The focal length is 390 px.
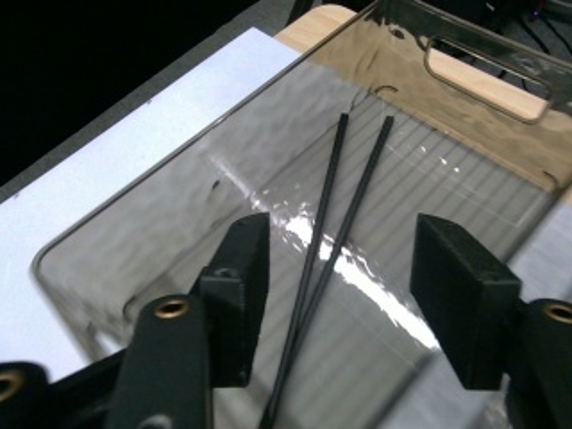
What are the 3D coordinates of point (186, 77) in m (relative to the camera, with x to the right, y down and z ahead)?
(-0.087, -0.121, 0.345)

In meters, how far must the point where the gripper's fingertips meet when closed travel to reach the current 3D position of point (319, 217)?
0.139

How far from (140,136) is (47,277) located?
167mm

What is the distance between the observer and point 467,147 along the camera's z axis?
0.267 m

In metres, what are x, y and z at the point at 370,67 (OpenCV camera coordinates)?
(0.064, -0.110, 0.286)

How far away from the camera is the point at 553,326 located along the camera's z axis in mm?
61

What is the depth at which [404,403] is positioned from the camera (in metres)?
0.193

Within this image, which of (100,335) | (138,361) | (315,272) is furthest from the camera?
(315,272)

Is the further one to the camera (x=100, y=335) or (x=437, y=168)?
(x=437, y=168)

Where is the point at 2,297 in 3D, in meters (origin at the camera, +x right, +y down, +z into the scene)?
(-0.185, 0.055, 0.261)

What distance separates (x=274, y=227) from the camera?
25.6 centimetres

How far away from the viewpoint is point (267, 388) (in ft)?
0.683

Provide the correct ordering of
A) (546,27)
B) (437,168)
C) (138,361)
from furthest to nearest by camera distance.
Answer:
(546,27)
(437,168)
(138,361)

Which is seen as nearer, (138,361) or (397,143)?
(138,361)

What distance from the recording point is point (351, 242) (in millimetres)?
243

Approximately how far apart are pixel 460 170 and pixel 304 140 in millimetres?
109

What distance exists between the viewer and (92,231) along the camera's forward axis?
195 mm

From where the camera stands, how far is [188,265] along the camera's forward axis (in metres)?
0.252

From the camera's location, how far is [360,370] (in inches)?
8.09

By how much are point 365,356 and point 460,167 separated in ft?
0.469

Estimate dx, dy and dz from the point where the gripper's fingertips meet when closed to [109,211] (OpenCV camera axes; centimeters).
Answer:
(-10.1, -1.0, 8.4)

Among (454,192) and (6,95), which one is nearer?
(454,192)

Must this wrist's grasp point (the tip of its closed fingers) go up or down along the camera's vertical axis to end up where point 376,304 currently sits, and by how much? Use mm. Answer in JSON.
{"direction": "down", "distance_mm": 43}

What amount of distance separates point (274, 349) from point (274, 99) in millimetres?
145

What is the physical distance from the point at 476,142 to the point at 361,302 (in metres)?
0.142

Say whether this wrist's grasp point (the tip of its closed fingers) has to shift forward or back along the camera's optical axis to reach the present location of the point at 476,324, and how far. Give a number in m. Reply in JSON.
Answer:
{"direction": "back", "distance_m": 0.041}

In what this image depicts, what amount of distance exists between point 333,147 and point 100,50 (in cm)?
24.9
